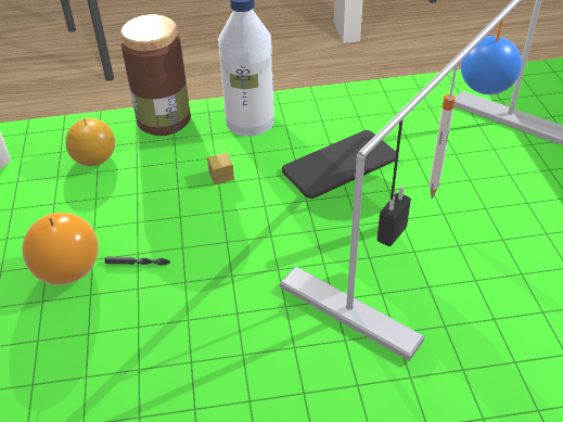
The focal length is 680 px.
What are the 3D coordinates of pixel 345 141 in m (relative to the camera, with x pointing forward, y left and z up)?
(0.931, -0.087, 0.094)

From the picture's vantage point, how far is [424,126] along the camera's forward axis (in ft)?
3.16

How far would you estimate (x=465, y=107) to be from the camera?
982mm

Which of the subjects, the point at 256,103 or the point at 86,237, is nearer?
the point at 86,237

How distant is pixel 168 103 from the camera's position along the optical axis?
92.1 centimetres

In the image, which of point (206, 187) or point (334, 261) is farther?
point (206, 187)

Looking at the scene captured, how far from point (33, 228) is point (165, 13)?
1938 millimetres

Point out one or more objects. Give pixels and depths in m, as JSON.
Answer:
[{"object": "jar", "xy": [155, 74], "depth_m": 0.884}, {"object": "marker", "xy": [442, 143], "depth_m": 0.756}, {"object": "phone", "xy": [335, 164], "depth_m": 0.897}]

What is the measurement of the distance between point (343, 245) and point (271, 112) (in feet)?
0.81

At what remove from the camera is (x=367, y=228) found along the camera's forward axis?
82.5 cm

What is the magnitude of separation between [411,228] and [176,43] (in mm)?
382

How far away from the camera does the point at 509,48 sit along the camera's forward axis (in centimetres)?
76.4

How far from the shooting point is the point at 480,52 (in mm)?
767

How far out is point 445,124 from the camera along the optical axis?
73.7cm

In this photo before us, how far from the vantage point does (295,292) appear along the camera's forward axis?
746mm

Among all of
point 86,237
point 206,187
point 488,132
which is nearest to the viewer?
point 86,237

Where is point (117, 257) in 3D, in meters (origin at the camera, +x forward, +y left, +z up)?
(0.788, 0.190, -0.054)

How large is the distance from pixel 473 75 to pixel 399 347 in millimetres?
317
